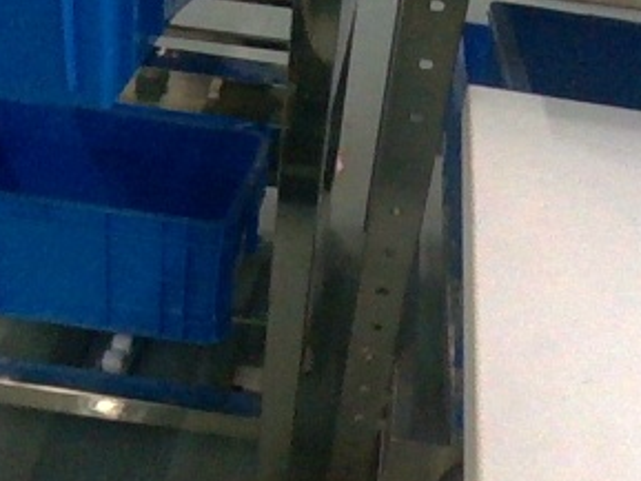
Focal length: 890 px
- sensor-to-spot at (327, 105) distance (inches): 29.8
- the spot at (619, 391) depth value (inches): 16.0
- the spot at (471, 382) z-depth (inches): 15.8
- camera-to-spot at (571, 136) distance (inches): 24.1
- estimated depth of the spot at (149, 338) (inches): 46.0
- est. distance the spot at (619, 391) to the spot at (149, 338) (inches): 33.4
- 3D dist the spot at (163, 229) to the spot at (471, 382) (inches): 26.3
